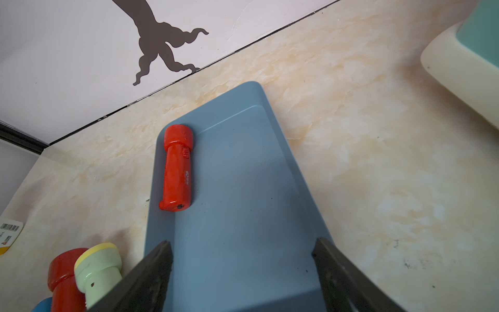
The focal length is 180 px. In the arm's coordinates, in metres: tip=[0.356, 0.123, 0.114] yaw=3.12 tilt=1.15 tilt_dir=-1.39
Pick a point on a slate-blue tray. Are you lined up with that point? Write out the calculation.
Slate-blue tray: pixel (248, 229)
Spot straight below the gripper: (286, 268)
Offset right in the image ≈ -0.038 m
Offset up in the image ≈ 0.036 m
Image right, in the arm's axes = (cos(yaw), sin(yaw)) = (cos(3.12), sin(3.12)) = (-1.000, 0.022)
Image up, in the arm's axes = (-sin(yaw), cos(yaw)) = (-0.022, -1.000)
Move = offset right * image right + offset up * image up = -0.038 * (-1.000, 0.022) + 0.036 * (-0.022, -1.000) = (0.037, -0.037) m
Goal = tip + move = (0.356, 0.123) + (0.037, -0.037) = (0.393, 0.086) m
Length of the move = sqrt(0.037^2 + (-0.037)^2) = 0.052 m
Lined up (within 0.02 m)? 0.052 >= 0.02, so no
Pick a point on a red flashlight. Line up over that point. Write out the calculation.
Red flashlight: pixel (175, 202)
Spot straight below the gripper: (286, 268)
Offset right in the image ≈ -0.128 m
Offset up in the image ≈ 0.068 m
Image right, in the arm's axes = (cos(yaw), sin(yaw)) = (cos(3.12), sin(3.12)) = (-1.000, 0.022)
Image up, in the arm's axes = (-sin(yaw), cos(yaw)) = (-0.022, -1.000)
Move = offset right * image right + offset up * image up = -0.128 * (-1.000, 0.022) + 0.068 * (-0.022, -1.000) = (0.127, -0.071) m
Goal = tip + move = (0.356, 0.123) + (0.127, -0.071) = (0.483, 0.052) m
Length of the move = sqrt(0.127^2 + (-0.071)^2) = 0.145 m
Lined up before moving (within 0.02 m)? 0.145 >= 0.02, so no
